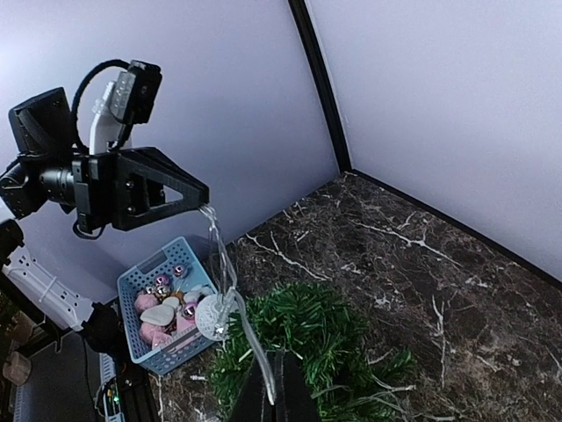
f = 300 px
**Determine whether the point at <284, 236> or the point at <458, 398> is closer to the camera.**
The point at <458, 398> is the nearer one.

**how far away is the point at <102, 148> from the camera in this shot**
Approximately 0.233 meters.

**How far does the point at <204, 263> lie from the point of view of this shot?**
Its depth is about 0.756 meters.

**Estimate the distance that separates the point at <284, 236> and the point at <102, 148>.**
Just about 0.543 meters.

**Which object has the greater depth, the point at <119, 224> or the point at <253, 62>?**
The point at <253, 62> sits farther back.

**I'm wondering how far the point at <204, 263> is from the point at <119, 224>.**
They're about 0.539 meters apart.

**camera to the point at <391, 107> distance pls**
The camera is 0.613 meters from the point at <391, 107>.

